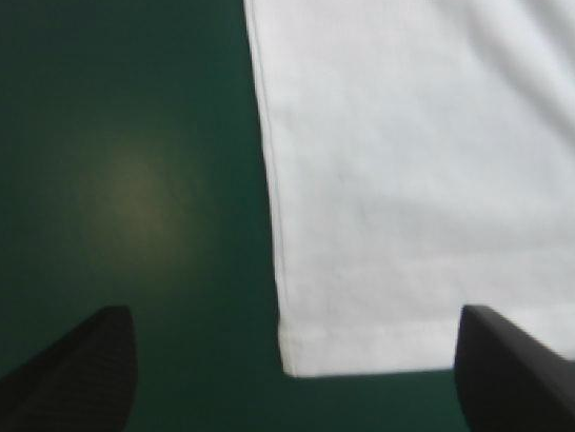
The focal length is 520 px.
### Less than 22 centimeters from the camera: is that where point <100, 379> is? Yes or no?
yes

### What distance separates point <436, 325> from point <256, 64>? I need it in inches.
5.3 inches

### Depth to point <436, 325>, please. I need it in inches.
9.0 inches

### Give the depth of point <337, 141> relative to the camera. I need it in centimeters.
21.6 centimeters

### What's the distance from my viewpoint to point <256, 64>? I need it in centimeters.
21.3 centimeters

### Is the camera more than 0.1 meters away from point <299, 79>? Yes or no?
yes

